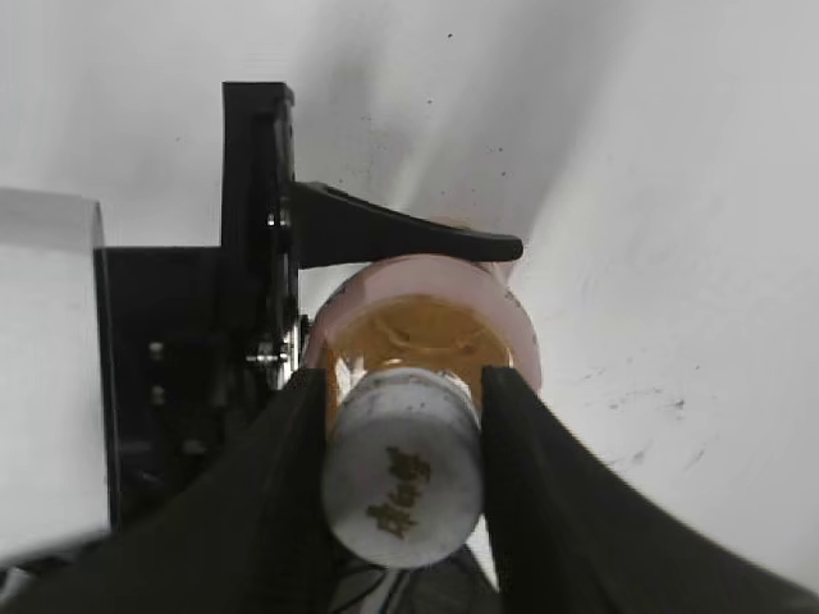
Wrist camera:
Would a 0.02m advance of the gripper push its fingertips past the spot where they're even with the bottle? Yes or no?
no
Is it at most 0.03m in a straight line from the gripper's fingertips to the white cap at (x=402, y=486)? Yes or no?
yes
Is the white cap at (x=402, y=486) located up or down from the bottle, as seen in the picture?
down
